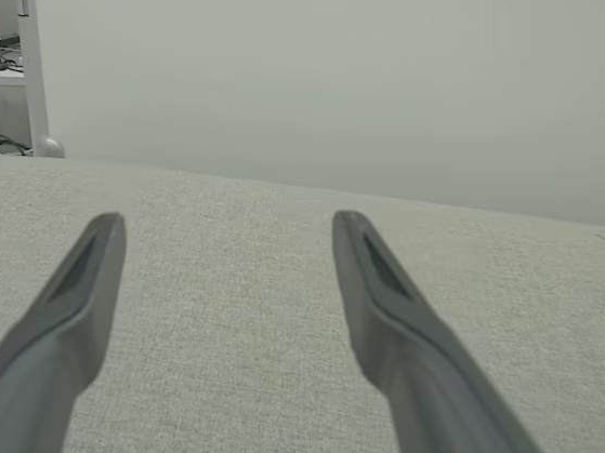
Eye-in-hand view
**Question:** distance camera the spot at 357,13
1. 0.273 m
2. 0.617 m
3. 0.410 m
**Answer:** 2. 0.617 m

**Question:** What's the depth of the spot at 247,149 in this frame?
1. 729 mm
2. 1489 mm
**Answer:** 1. 729 mm

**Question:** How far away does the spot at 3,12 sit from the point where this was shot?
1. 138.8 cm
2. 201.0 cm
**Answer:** 2. 201.0 cm

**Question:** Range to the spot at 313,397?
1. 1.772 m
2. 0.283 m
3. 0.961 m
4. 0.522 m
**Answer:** 2. 0.283 m

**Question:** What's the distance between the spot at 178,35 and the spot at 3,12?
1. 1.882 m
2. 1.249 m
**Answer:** 1. 1.882 m

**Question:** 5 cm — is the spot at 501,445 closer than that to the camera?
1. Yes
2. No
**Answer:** 2. No

